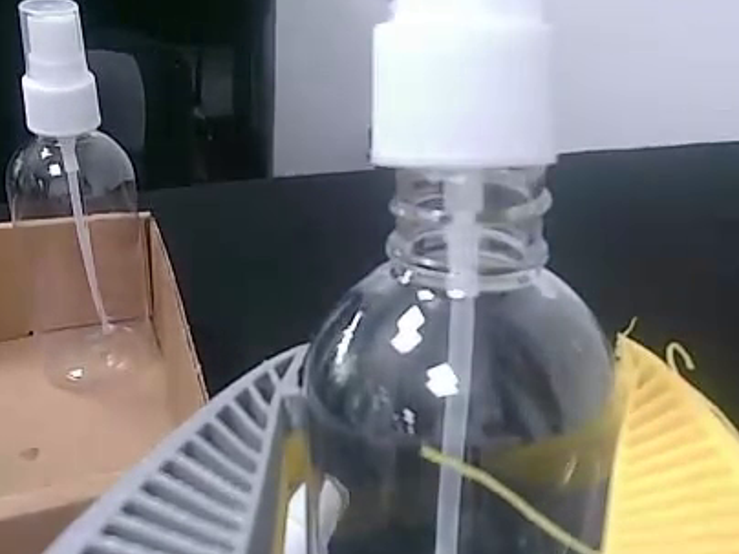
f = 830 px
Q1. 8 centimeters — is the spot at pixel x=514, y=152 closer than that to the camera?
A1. no

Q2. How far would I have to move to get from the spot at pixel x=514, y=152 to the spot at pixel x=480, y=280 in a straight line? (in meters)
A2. 0.018 meters

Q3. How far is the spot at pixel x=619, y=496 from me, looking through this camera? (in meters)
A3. 0.099 meters

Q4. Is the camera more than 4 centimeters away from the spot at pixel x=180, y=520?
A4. yes

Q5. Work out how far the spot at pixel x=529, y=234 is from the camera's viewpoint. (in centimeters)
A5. 11.1 centimeters

